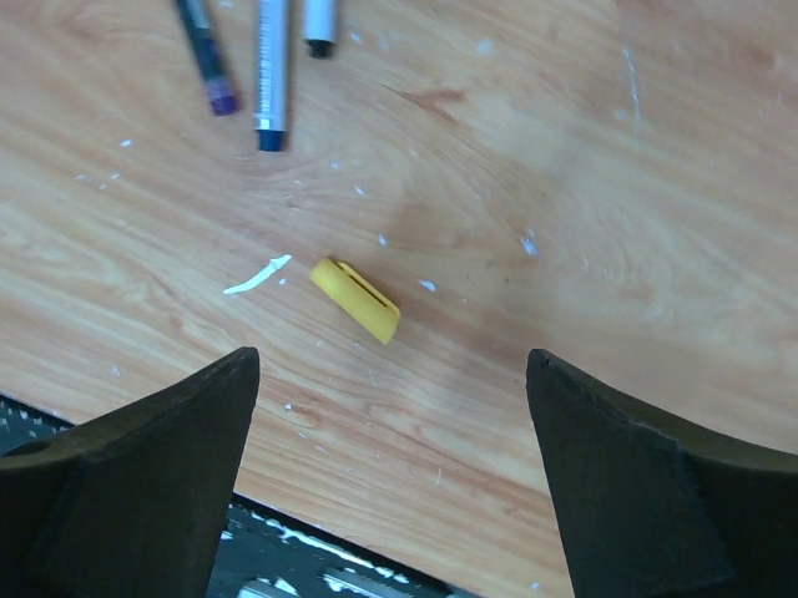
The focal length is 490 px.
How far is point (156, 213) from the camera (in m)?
0.200
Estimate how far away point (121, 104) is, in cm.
18.8
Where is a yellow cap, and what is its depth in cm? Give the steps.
Position in the image: (337, 279)
Endpoints: (318, 264), (395, 329)
Apparent span = sqrt((395 - 318)**2 + (329 - 264)**2) = 101 px
Real span ~ 4.1 cm
Distance = focal length * real span / apparent span = 490 * 4.1 / 101 = 19.9 cm
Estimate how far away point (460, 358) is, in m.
0.207
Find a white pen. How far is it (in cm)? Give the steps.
Position in the image: (322, 42)
Endpoints: (304, 29), (336, 29)
Apparent span = 336 - 304 = 32 px
Real span ~ 1.1 cm
Distance = focal length * real span / apparent span = 490 * 1.1 / 32 = 16.8 cm
